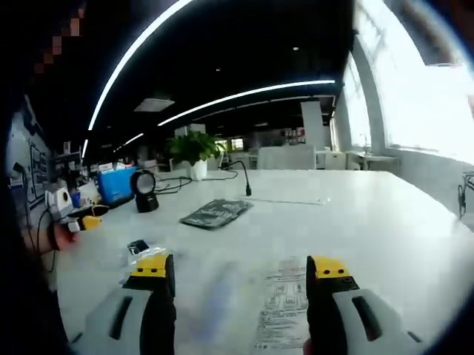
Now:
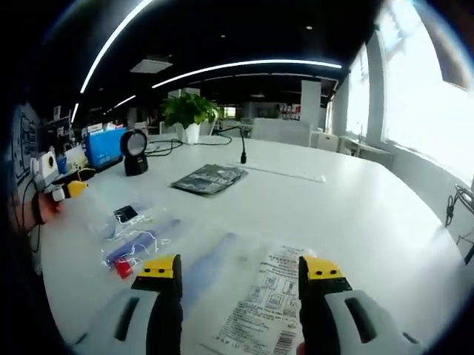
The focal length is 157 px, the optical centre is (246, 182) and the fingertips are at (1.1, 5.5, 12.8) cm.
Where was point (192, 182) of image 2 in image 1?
[200, 217]
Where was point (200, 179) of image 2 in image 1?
[207, 214]
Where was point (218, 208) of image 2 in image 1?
[224, 239]
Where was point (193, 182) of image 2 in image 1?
[200, 217]
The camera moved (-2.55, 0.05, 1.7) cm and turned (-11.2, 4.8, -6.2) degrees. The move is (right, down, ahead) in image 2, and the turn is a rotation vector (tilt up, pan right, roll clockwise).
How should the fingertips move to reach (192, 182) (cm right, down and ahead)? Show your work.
In image 1: (200, 217)
Lens distortion: small
Corrected for the turn = (200, 217) rotated by (11.2, -4.8, 6.2) degrees = (185, 180)
Shift in x = 185 - 192 = -7 px, too small to triangulate
Depth by eye ~ 34.4 cm
Right of the camera ~ -12.2 cm
Down from the camera ~ 0.0 cm
From the fingertips = (right, down, depth) - fingertips = (-12.2, 0.0, 34.4) - (1.1, 5.5, 12.8) = (-13.3, -5.5, 21.6) cm
If I closed now, would that point be between the fingertips? no
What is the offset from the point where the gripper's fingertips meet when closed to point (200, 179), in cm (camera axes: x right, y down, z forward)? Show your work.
In image 1: (207, 214)
Lens distortion: small
Corrected for the turn = (207, 214) rotated by (11.2, -4.8, 6.2) degrees = (192, 178)
Shift in x = 192 - 200 = -8 px, too small to triangulate
Depth by eye ~ 36.1 cm
Right of the camera ~ -10.9 cm
Down from the camera ~ -0.7 cm
From the fingertips = (right, down, depth) - fingertips = (-10.9, -0.7, 36.1) - (1.1, 5.5, 12.8) = (-12.0, -6.2, 23.3) cm
If I closed now, would that point be between the fingertips? no
